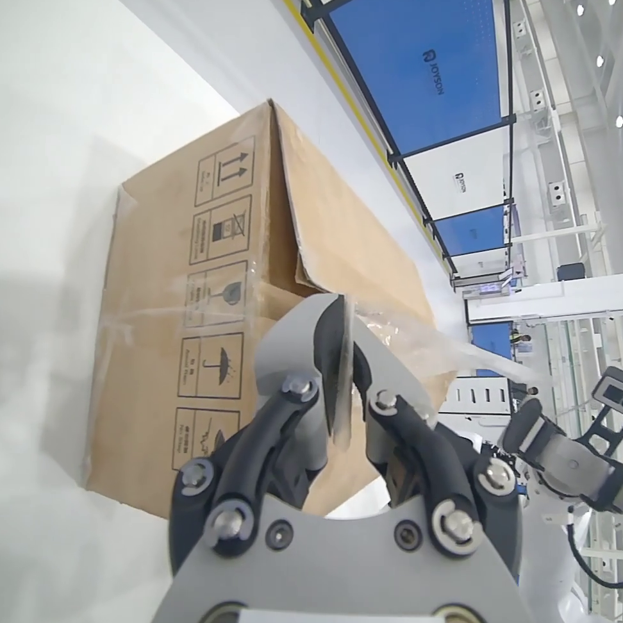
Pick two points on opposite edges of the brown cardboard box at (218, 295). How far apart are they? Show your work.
True size ~ 25.0 cm
Edges: (93, 386), (356, 197)
Size in pixels = sqrt((356 - 93)**2 + (386 - 197)**2) = 324 px
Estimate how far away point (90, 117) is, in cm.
22.8
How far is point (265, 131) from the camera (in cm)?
18.0
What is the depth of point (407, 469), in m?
0.081
